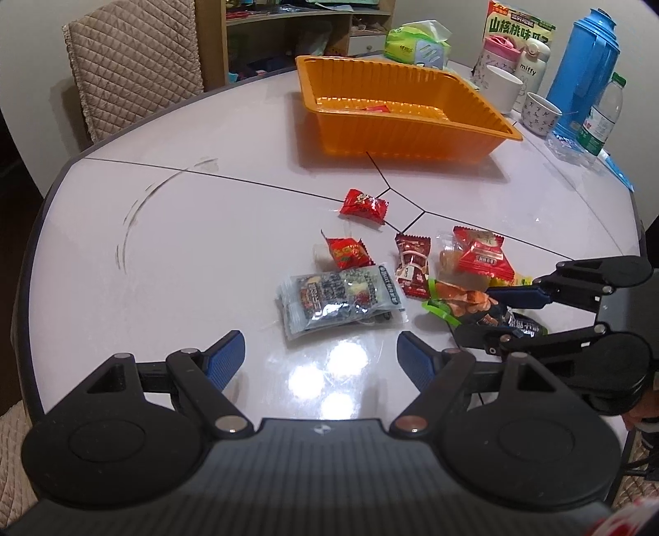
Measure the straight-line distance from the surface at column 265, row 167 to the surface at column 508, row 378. Roughly 306 millimetres.
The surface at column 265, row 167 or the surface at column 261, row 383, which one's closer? The surface at column 261, row 383.
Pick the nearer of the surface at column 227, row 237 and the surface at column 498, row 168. The surface at column 227, row 237.
